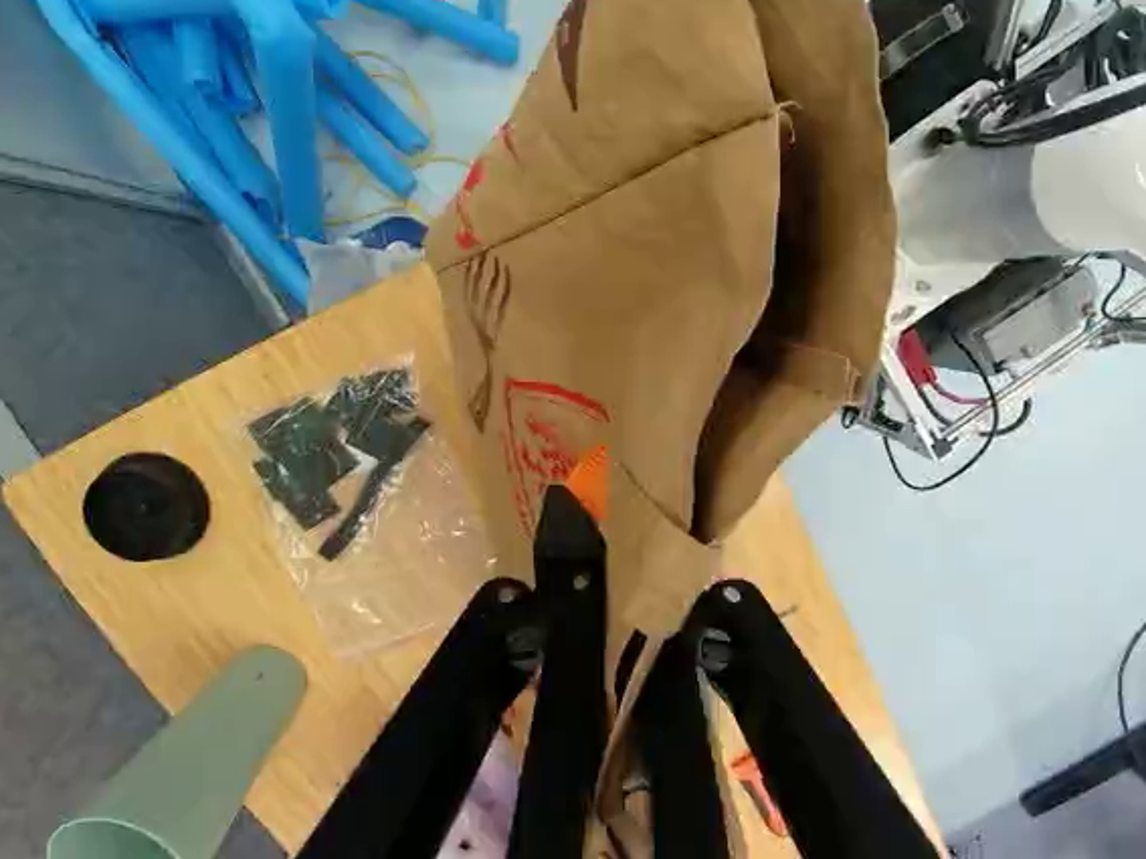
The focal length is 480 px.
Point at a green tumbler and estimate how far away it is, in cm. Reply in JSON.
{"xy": [203, 758], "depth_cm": 31.5}
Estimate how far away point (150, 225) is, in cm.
74.8
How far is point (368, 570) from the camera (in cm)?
41.6
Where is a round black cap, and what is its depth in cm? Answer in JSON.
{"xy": [148, 506], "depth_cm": 37.8}
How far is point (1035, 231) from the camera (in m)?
0.38
